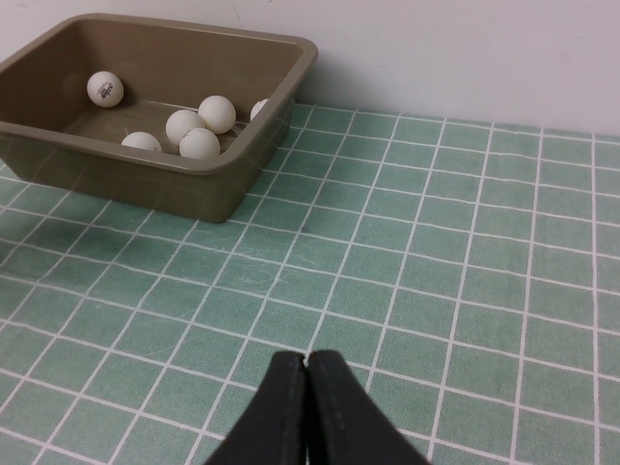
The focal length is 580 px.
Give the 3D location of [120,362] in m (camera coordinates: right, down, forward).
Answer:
(-0.140, 0.096, 0.427)

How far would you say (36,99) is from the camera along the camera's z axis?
0.63m

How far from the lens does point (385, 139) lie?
2.048 feet

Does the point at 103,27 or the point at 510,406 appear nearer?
the point at 510,406

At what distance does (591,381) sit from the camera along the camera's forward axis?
39.7 cm

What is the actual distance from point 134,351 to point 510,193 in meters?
0.36

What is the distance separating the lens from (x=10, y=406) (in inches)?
15.86

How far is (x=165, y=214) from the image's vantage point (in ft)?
1.81

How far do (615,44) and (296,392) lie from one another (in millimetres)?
562

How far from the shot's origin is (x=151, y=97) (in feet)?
2.28

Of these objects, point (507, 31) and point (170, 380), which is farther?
point (507, 31)

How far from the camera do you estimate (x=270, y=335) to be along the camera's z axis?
17.29 inches

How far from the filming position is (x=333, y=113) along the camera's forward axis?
668mm

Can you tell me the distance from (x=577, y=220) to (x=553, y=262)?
0.06 m

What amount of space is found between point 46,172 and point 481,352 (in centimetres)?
42.9

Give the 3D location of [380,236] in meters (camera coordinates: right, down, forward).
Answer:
(0.061, 0.004, 0.514)

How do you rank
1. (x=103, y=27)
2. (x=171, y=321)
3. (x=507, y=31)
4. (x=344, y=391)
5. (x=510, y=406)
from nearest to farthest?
1. (x=344, y=391)
2. (x=510, y=406)
3. (x=171, y=321)
4. (x=507, y=31)
5. (x=103, y=27)

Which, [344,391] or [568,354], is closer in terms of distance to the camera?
[344,391]

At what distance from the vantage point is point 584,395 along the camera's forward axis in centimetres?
38.9

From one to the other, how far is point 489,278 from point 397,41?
27.0 cm

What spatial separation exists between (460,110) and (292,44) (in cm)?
19.2

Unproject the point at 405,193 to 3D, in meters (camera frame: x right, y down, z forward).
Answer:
(0.090, -0.037, 0.555)

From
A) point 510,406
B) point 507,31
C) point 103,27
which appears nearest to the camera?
point 510,406
